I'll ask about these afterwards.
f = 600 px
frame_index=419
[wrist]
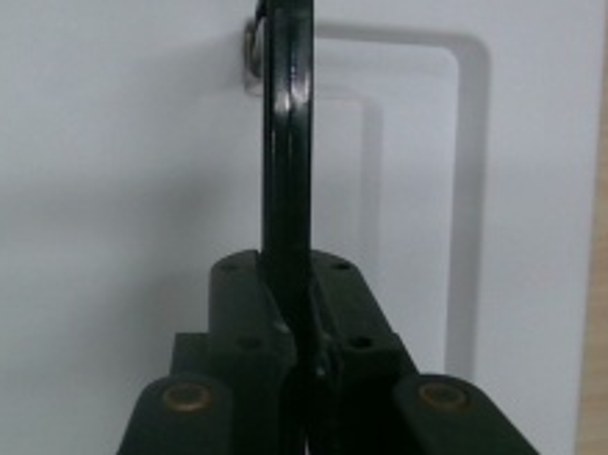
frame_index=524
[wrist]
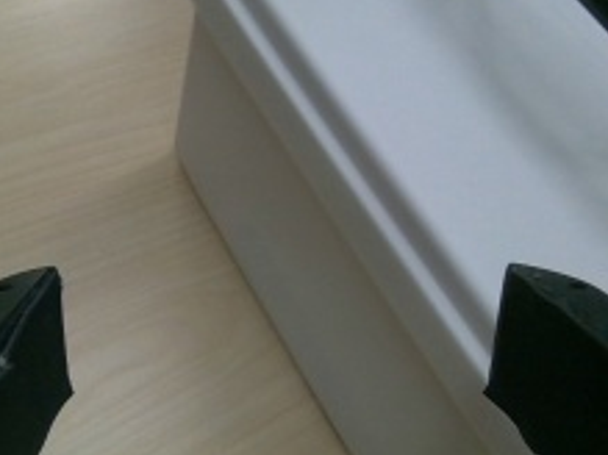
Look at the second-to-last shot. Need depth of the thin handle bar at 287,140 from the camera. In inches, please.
roughly 3.6 inches
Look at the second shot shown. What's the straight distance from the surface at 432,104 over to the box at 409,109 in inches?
roughly 0.3 inches
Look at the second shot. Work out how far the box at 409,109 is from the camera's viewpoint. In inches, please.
roughly 7.7 inches
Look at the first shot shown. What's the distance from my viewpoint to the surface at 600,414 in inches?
roughly 14.6 inches
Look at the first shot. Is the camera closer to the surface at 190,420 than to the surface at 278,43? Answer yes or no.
yes
